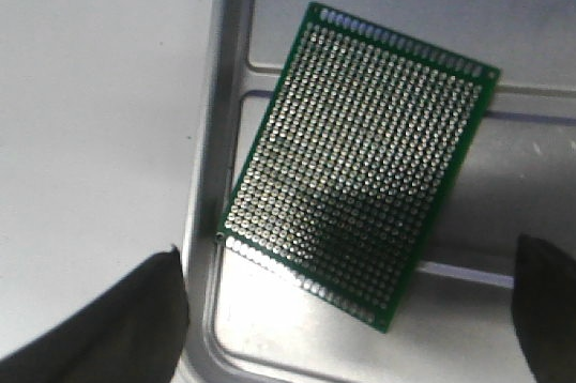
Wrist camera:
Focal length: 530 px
**Question:** Looking at this wrist-camera photo, should the end effector go up or down to be pointed right at the tray located at [230, 26]?
1: up 2: down
**Answer:** 1

**Question:** What is the fingertip distance to the green circuit board located at [359, 163]?
1: 5 centimetres 2: 7 centimetres 3: 11 centimetres 4: 16 centimetres
**Answer:** 1

**Question:** Where's the tray located at [230, 26] relative to the claw, left or right?
1: right 2: left
**Answer:** 2

**Question:** Teleop check — nudging the hand 3.7 centimetres forward, would it still be short of the tray located at [230, 26]?
1: No 2: Yes
**Answer:** 2

